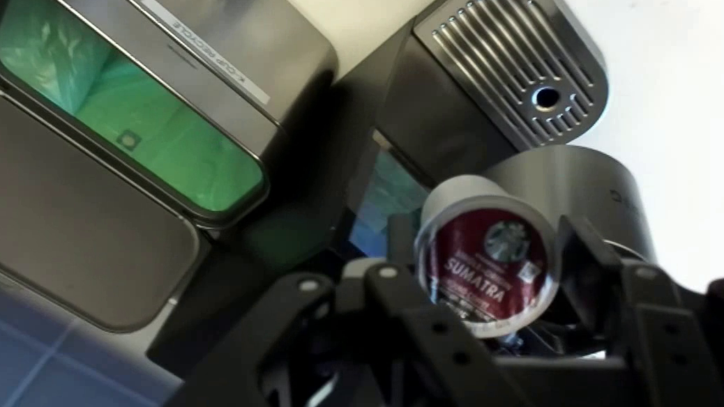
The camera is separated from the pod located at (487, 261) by 0.165 m.
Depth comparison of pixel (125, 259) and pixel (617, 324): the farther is pixel (125, 259).
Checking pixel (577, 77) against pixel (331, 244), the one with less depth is pixel (331, 244).
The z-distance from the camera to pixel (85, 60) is 0.436 m.
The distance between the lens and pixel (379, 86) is 0.428 m.
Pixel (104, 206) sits 0.433 m from the camera.
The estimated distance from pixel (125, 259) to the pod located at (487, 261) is 0.357 m.
